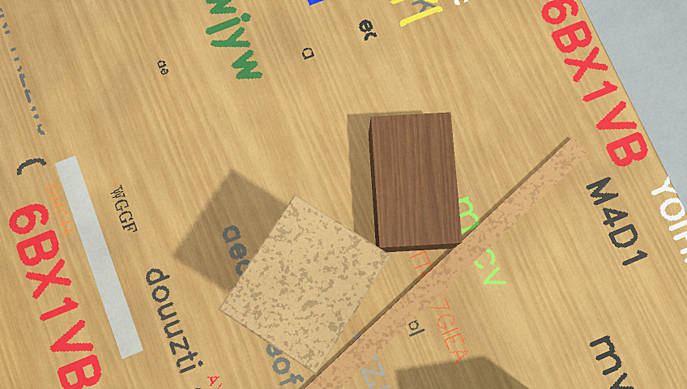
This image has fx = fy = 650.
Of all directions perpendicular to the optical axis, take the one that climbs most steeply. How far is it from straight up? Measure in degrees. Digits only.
81

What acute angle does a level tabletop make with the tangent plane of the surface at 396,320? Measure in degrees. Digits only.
0

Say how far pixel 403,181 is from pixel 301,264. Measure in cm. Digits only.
11

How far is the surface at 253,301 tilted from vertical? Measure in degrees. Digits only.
90

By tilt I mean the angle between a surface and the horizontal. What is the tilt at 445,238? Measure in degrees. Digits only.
0

